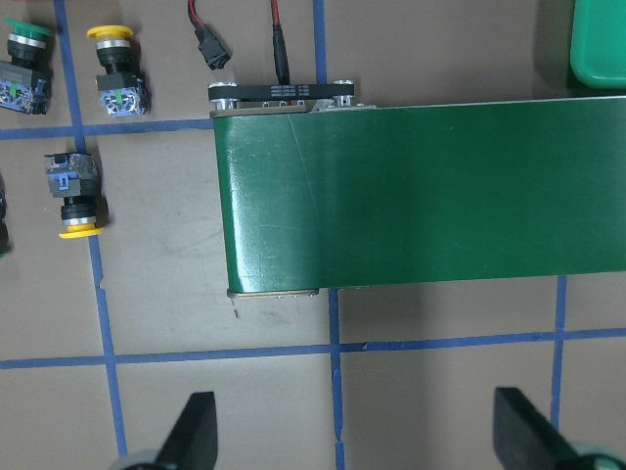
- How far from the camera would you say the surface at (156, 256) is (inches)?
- That's 18.3in.
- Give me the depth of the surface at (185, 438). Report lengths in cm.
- Approximately 11.7cm.
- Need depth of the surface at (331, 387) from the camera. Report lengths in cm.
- Estimated at 49.4cm.
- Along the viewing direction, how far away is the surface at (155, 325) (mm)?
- Estimated at 478mm.
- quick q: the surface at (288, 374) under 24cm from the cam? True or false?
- false
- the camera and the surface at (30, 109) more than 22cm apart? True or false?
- true
